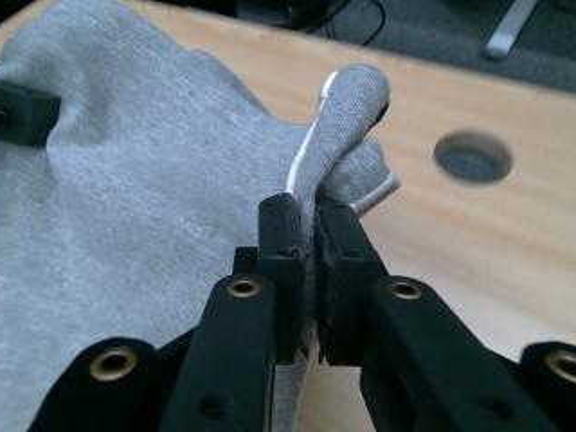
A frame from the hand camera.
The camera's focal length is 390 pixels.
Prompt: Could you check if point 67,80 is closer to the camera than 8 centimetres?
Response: No.

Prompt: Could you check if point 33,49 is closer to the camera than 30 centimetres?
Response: Yes.

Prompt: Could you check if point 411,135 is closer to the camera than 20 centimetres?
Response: No.

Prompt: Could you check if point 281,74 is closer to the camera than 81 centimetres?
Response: Yes.

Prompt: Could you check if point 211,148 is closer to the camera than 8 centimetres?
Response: No.

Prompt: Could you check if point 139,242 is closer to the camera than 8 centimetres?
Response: No.

